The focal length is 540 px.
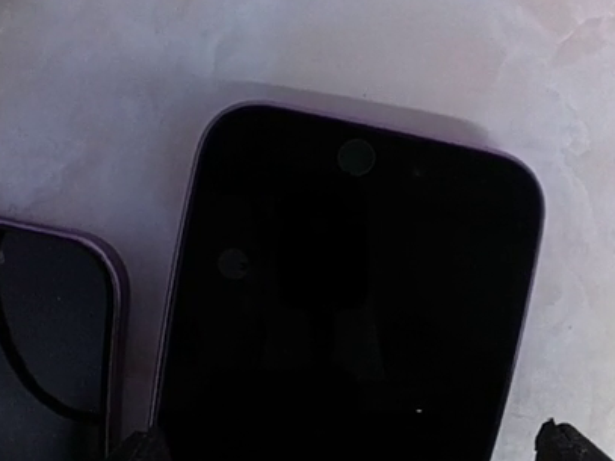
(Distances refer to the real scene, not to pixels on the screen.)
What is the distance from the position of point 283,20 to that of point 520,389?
0.324ft

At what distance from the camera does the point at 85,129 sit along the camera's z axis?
108 millimetres

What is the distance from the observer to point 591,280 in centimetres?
11.3

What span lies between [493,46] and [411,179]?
3.9 centimetres

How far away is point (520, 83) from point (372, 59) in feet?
0.114

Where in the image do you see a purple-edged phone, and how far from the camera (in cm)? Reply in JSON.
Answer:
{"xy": [343, 333], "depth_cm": 10.4}

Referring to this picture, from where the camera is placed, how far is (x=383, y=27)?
0.362 feet

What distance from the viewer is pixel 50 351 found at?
0.098 metres

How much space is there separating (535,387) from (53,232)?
0.361ft

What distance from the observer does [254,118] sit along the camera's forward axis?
102 millimetres

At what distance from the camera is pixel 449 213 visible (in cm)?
10.5

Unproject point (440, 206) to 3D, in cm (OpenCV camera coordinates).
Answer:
(2.7, -0.5, 10.5)

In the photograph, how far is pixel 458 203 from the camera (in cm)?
10.5

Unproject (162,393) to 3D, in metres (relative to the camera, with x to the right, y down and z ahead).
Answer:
(-0.029, 0.033, 0.102)

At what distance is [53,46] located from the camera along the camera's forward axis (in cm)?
10.7
